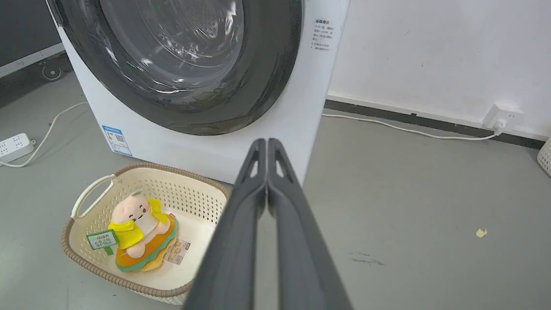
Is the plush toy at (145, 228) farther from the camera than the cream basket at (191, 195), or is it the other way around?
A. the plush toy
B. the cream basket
B.
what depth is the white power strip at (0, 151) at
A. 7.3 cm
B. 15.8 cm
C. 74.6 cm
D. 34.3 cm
C.
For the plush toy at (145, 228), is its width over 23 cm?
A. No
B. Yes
A.
